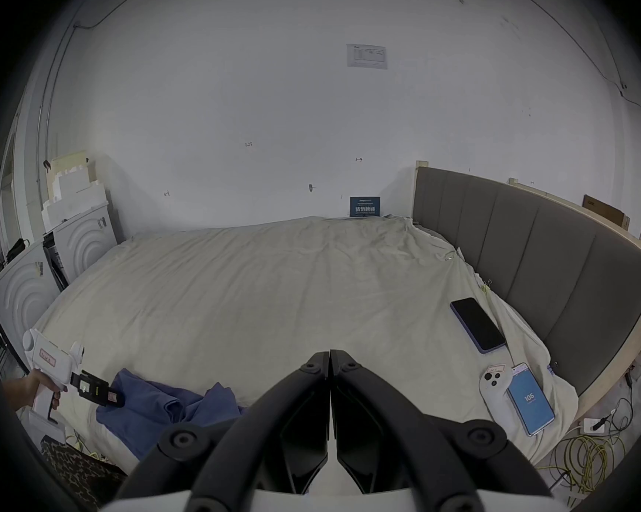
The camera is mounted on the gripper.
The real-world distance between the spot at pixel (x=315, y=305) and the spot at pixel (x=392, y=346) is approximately 21 cm.
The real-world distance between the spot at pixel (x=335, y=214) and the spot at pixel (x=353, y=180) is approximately 22 cm.
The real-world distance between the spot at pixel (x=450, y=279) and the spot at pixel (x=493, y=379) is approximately 33 cm.
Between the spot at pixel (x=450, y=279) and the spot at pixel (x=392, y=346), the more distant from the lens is the spot at pixel (x=450, y=279).
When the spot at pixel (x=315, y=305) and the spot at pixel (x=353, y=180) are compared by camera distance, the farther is the spot at pixel (x=353, y=180).
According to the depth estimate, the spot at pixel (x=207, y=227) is 125 cm from the camera.
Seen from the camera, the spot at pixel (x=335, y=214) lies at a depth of 121 cm.
